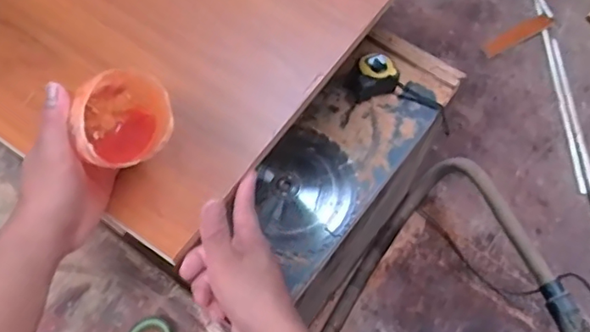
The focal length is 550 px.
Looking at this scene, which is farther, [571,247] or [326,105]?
[571,247]

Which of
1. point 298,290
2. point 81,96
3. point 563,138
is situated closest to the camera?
point 81,96

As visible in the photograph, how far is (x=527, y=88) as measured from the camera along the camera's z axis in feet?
5.716

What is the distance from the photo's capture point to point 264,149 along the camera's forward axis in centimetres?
52.8

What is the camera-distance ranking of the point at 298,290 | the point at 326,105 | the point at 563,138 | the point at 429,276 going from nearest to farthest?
1. the point at 298,290
2. the point at 326,105
3. the point at 429,276
4. the point at 563,138

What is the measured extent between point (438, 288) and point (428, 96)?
60.6cm

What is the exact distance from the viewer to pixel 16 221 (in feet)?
1.345

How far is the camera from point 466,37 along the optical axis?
6.001 feet

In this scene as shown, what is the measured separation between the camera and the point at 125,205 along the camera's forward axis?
496 mm

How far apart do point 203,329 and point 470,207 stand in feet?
3.811

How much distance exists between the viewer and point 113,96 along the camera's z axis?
47.7 centimetres

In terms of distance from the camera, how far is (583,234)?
4.798 feet

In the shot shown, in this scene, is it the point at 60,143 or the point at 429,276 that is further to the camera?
the point at 429,276

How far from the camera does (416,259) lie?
1.440m

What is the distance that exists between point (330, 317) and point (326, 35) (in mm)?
902

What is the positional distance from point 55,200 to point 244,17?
304 millimetres

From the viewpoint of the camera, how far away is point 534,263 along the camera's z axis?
3.724 feet

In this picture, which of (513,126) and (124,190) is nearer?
(124,190)

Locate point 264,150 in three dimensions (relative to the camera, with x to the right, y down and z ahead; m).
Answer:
(-0.029, -0.015, 0.530)

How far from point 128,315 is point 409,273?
3.405 ft

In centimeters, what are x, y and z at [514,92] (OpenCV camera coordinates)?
(69.6, -23.3, 173.3)

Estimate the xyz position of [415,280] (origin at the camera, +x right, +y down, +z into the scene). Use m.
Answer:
(0.314, 0.299, 1.418)

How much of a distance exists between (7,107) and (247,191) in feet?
0.837
